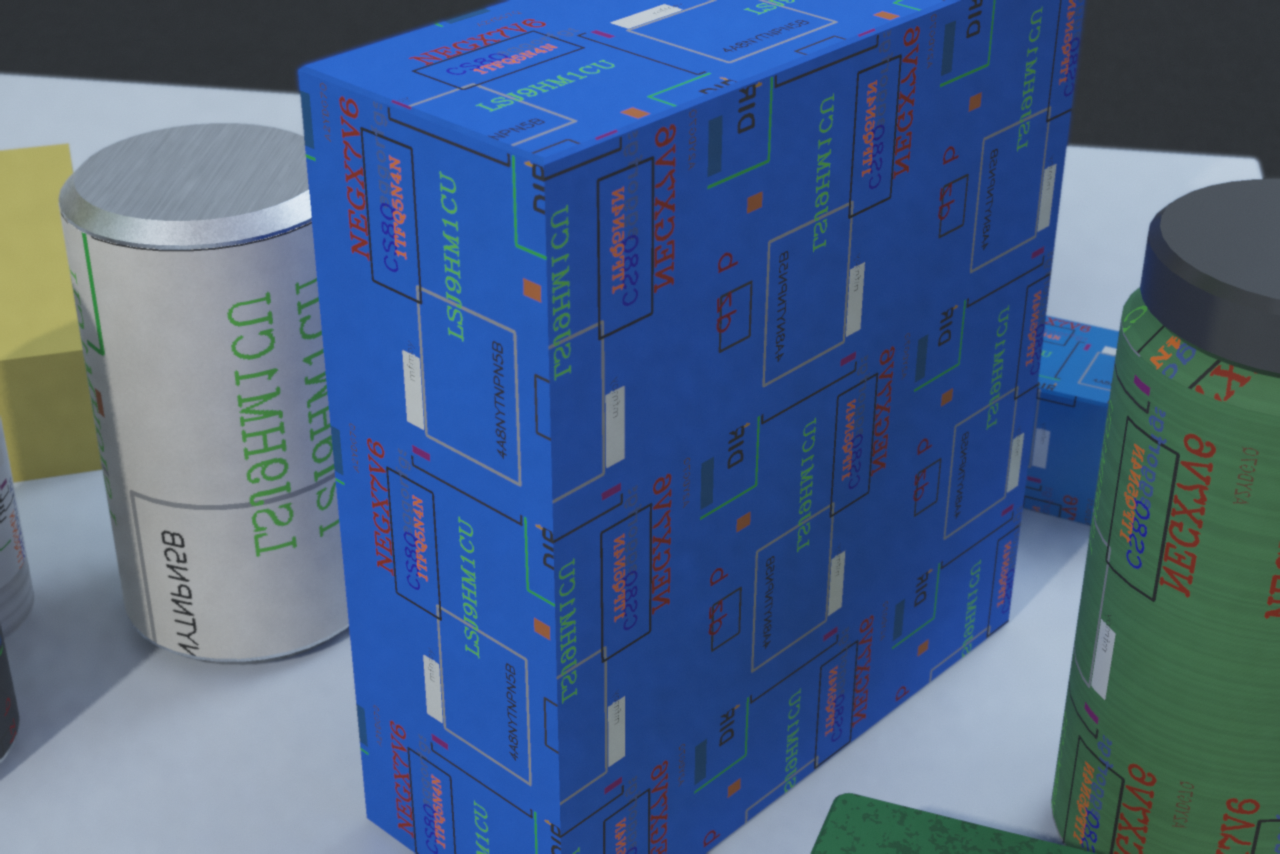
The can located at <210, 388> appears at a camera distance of four hundred forty-one millimetres.
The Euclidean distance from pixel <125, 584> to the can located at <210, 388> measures seventy-four millimetres.
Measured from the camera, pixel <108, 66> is two thousand eight hundred forty-three millimetres away.
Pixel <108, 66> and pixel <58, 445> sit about two thousand four hundred twenty-six millimetres from each other.
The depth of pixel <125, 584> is four hundred eighty-seven millimetres.
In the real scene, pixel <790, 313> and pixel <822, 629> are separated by eighty-seven millimetres, point to point.
